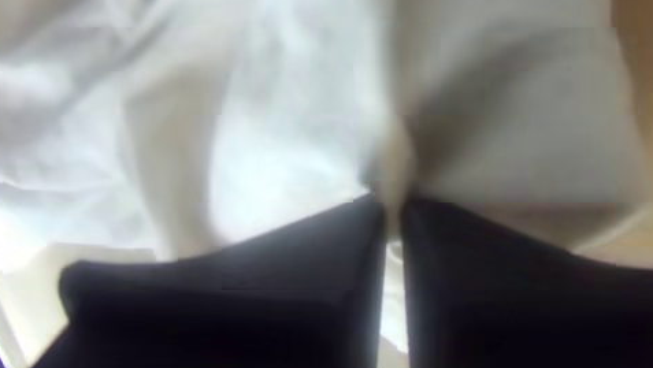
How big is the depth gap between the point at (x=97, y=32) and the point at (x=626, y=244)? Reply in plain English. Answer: Roughly 9.5 centimetres farther from the camera.
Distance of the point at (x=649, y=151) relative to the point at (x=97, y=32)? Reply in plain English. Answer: The distance is about 27.1 centimetres.
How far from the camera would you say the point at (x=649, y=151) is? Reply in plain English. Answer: Looks like 12.9 centimetres.
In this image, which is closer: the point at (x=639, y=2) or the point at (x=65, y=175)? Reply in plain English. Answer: The nearer one is the point at (x=639, y=2).
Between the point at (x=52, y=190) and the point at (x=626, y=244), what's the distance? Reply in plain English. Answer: That's roughly 33.1 centimetres.
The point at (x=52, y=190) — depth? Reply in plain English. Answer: Estimated at 29.1 centimetres.
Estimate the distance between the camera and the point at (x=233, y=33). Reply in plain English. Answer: Around 18.9 centimetres.
